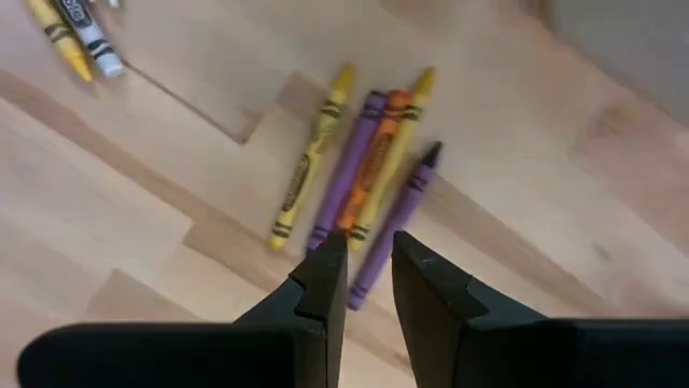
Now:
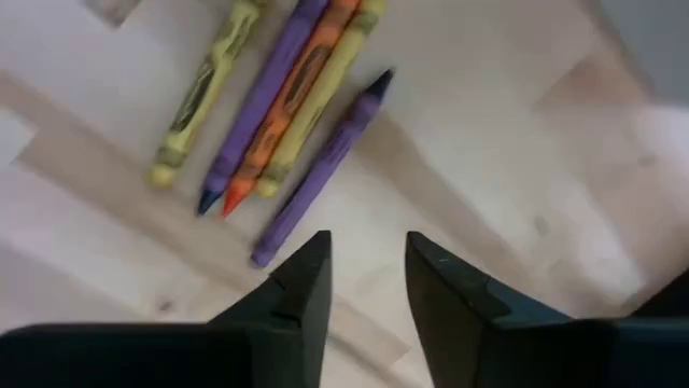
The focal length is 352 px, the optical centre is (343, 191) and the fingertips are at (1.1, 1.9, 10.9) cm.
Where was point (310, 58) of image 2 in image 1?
[377, 144]
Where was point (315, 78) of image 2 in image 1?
[383, 158]
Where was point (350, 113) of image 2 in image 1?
[411, 180]
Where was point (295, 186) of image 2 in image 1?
[375, 242]
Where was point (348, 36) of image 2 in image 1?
[403, 124]
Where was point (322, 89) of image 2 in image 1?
[388, 165]
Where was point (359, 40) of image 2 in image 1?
[412, 126]
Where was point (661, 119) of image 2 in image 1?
out of view
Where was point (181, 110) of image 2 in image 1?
[287, 196]
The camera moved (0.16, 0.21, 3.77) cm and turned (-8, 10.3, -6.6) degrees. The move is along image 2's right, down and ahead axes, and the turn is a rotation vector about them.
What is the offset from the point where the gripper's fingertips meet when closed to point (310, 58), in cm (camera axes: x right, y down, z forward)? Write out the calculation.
Same point in image 1: (377, 144)
Lens distortion: small
Without the rotation = (377, 144) rotated by (8, -10.3, 6.6) degrees = (322, 94)
Parallax in y = 94 − 58 = 36 px
Pixels from centre = 94 − 191 = -97 px
Depth = (focal length × move down − pixels from centre × move ahead) / parallax = (352 × 0.21 − (-97) × 3.77) / 36 = (73.92 − (-365.69)) / 36 = 439.61 / 36 = 12.2 cm
Right of the camera = (x − centre x) × depth / focal length = (310 − 343) × 12.2 / 352 = -1.1 cm
Down from the camera = (y − centre y) × depth / focal length = (58 − 191) × 12.2 / 352 = -4.6 cm
Offset = (right, down, depth) − fingertips = (-1.1, -4.6, 12.2) − (1.1, 1.9, 10.9) = (-2.2, -6.5, 1.3) cm
Would closing now pinch that exact spot? no
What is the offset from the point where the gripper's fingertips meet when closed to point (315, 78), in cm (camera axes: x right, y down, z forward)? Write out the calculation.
Same point in image 1: (383, 158)
Lens distortion: small
Without the rotation = (383, 158) rotated by (8, -10.3, 6.6) degrees = (326, 109)
Parallax in y = 109 − 78 = 31 px
Pixels from centre = 109 − 191 = -82 px
Depth = (focal length × move down − pixels from centre × move ahead) / parallax = (352 × 0.21 − (-82) × 3.77) / 31 = (73.92 − (-309.14)) / 31 = 383.06 / 31 = 12.4 cm
Right of the camera = (x − centre x) × depth / focal length = (315 − 343) × 12.4 / 352 = -1.0 cm
Down from the camera = (y − centre y) × depth / focal length = (78 − 191) × 12.4 / 352 = -4.0 cm
Offset = (right, down, depth) − fingertips = (-1.0, -4.0, 12.4) − (1.1, 1.9, 10.9) = (-2.1, -5.9, 1.5) cm
Would closing now pinch that exact spot? no
